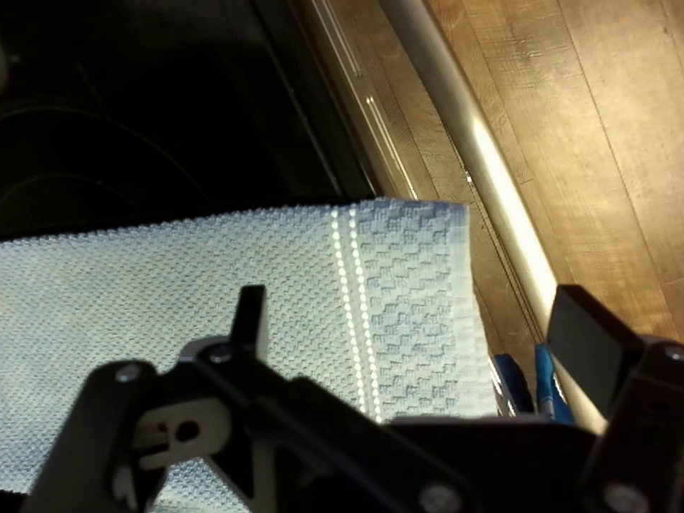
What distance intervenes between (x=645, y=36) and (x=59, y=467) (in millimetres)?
1297

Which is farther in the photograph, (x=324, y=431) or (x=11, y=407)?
(x=11, y=407)

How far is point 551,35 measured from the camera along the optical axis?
112.3 centimetres

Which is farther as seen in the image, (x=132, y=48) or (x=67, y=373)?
(x=67, y=373)

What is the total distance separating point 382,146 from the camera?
0.29 meters

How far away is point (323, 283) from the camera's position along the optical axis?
0.898 feet

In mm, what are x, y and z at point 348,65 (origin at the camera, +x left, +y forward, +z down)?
(-3, 280, -102)

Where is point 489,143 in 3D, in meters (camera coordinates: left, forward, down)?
(-0.087, 0.315, -0.067)

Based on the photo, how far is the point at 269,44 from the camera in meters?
0.25

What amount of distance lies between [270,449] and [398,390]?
0.20 meters

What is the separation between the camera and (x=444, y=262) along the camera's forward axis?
10.03 inches

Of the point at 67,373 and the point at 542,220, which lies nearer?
the point at 67,373

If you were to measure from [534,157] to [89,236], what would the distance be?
3.658 ft

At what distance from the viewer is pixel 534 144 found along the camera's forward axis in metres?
1.21

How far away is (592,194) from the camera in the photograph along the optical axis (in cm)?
122.3

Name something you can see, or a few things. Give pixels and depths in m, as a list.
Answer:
- wooden floor (639,142): 1.166 m

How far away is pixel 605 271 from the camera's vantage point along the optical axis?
4.183ft

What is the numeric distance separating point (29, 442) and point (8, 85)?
0.24 metres
